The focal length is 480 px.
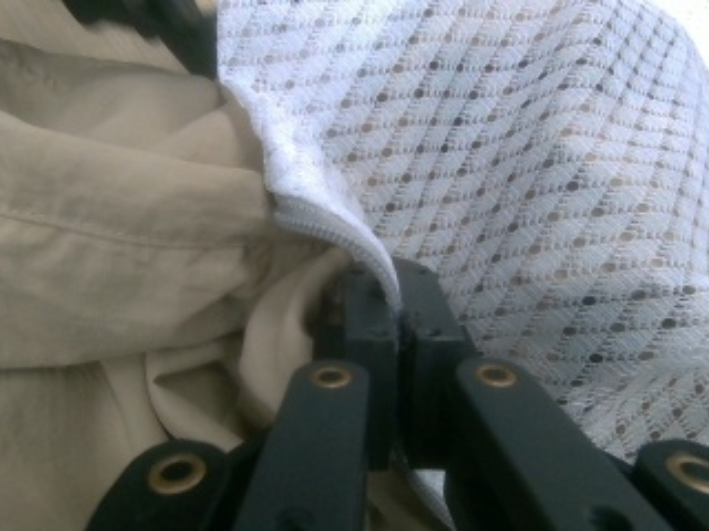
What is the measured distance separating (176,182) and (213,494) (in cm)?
6.4

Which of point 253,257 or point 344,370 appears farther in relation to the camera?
point 253,257

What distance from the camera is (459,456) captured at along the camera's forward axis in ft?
0.233

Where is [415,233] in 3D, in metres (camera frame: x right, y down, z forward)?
(0.017, -0.009, 0.133)

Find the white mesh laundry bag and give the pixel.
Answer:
[579, 189]

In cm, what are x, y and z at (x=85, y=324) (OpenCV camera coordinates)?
(-5.9, 1.3, 10.3)

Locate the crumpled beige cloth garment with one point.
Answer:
[36, 233]

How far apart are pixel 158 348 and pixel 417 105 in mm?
91

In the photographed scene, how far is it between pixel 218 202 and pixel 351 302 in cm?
3.6

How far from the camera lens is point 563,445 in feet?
0.184

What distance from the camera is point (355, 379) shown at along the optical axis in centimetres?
6.9

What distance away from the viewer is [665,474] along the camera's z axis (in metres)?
0.055

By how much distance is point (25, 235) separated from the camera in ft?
0.311

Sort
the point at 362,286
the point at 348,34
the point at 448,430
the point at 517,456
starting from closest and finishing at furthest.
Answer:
the point at 517,456 < the point at 448,430 < the point at 362,286 < the point at 348,34

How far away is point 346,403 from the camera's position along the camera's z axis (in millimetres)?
64

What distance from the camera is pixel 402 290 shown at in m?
0.094

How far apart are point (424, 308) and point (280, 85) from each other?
0.217 feet

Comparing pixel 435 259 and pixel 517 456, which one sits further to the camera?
pixel 435 259

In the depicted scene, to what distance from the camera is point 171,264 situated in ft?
0.355
